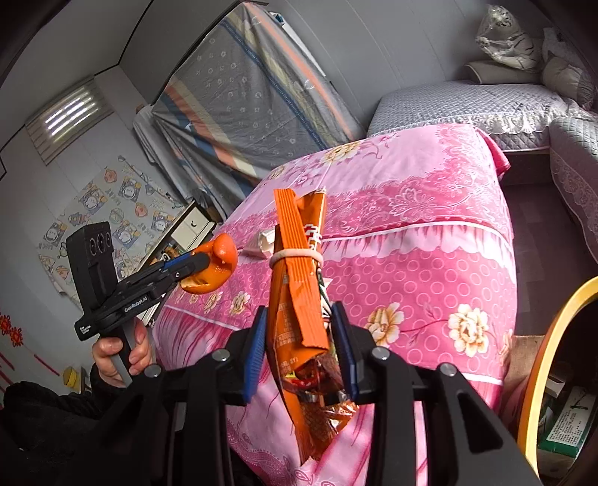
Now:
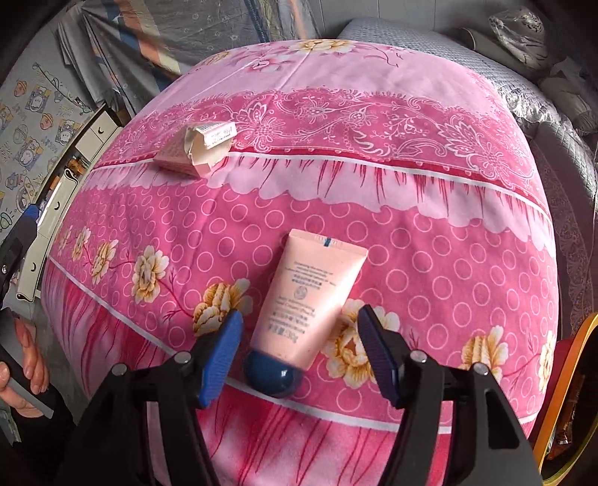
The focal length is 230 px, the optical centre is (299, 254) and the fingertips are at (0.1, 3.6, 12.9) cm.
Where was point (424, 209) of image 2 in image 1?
[364, 254]
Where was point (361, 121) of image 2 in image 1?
[347, 213]
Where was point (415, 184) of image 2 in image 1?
[364, 242]
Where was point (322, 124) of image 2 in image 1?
[328, 220]
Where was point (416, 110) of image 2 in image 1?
[380, 193]
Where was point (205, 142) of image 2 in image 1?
[267, 240]
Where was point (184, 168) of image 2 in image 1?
[259, 254]
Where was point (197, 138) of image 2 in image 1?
[263, 238]
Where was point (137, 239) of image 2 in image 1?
[234, 289]
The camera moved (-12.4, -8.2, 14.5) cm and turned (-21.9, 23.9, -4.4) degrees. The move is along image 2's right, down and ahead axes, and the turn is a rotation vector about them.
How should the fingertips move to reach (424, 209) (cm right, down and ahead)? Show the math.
Same point in image 1: (364, 254)
Lens distortion: too large to triangulate
Depth by eye ≈ 14.4 cm
Right of the camera ≈ 8.9 cm
Down from the camera ≈ -3.2 cm
From the fingertips = (right, down, depth) − fingertips = (8.9, -3.2, 14.4) − (0.1, 3.6, 12.9) = (8.8, -6.8, 1.5) cm
Is that point where the fingertips would close? no
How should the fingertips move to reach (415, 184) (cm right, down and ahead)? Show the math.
Same point in image 1: (364, 242)
Lens distortion: too large to triangulate
Depth by eye ≈ 15.5 cm
Right of the camera ≈ 9.0 cm
Down from the camera ≈ -5.4 cm
From the fingertips = (right, down, depth) − fingertips = (9.0, -5.4, 15.5) − (0.1, 3.6, 12.9) = (8.9, -9.0, 2.6) cm
Is that point where the fingertips would close? no
